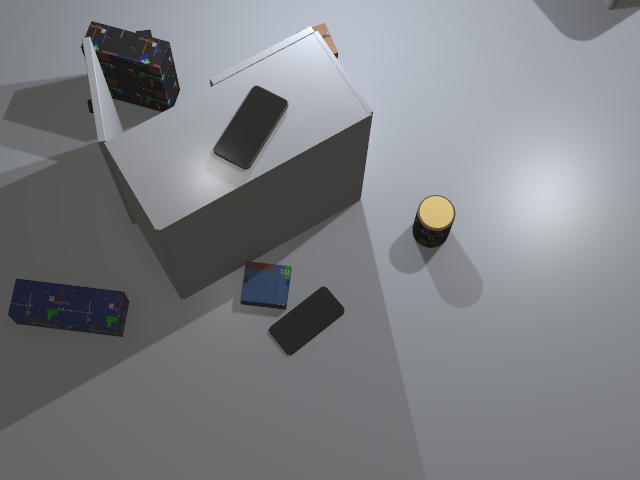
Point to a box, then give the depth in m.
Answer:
(265, 285), 2.125 m

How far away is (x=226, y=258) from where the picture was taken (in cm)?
207.2

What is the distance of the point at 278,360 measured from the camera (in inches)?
82.87

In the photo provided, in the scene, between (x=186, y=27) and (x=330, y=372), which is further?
(x=186, y=27)

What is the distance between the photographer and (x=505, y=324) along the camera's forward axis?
84.13 inches

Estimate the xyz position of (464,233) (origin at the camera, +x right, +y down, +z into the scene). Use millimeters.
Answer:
(293, -13, 2200)

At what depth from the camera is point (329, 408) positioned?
2.08 metres

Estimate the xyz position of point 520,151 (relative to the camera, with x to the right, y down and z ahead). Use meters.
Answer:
(0.419, -0.185, 2.263)

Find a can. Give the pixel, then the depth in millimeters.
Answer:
(433, 221), 2090 millimeters

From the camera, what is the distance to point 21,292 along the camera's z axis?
2.07 metres

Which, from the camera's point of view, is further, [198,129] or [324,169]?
[324,169]

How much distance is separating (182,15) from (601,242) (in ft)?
3.33

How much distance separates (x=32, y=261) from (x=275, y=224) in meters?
0.51

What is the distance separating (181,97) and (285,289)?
488mm

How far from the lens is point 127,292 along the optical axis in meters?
2.15

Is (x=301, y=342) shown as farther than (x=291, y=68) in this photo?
Yes

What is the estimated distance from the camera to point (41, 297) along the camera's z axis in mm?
2068

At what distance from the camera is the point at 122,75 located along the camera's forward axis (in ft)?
7.11

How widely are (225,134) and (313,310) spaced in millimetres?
467
